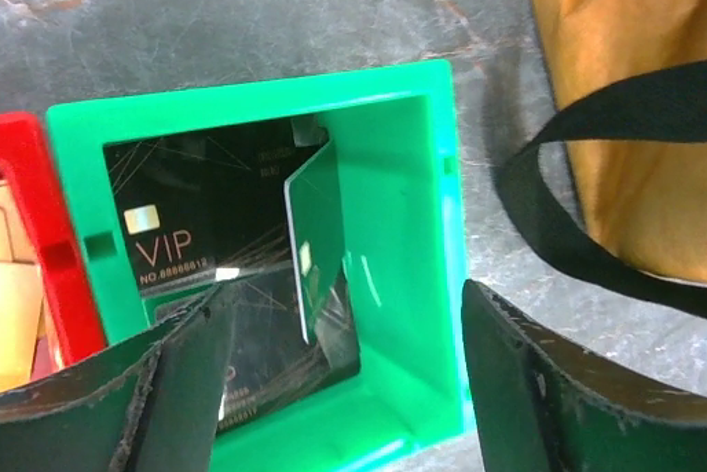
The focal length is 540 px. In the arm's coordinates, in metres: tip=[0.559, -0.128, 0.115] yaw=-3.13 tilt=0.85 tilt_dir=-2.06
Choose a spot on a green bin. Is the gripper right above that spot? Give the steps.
Green bin: at (389, 120)
Where the gripper would land: (251, 249)
Gap right in the picture: about 0.042 m
Gap up in the picture: about 0.052 m
Picture right, in the arm's axes = (cos(yaw), sin(yaw)) = (cos(-3.13), sin(-3.13)) = (-1.000, -0.012)
Picture up, in the arm's axes = (-sin(yaw), cos(yaw)) = (0.012, -1.000)
Move = gap right * picture right + gap up * picture up = 0.042 * (-1.000, -0.012) + 0.052 * (0.012, -1.000) = (-0.041, -0.053) m
Target = tip + move = (0.559, -0.128) + (-0.041, -0.053) = (0.518, -0.181) m
Distance to move = sqrt((-0.041)^2 + (-0.053)^2) = 0.067 m
Lined up (within 0.02 m)? 0.067 >= 0.02, so no
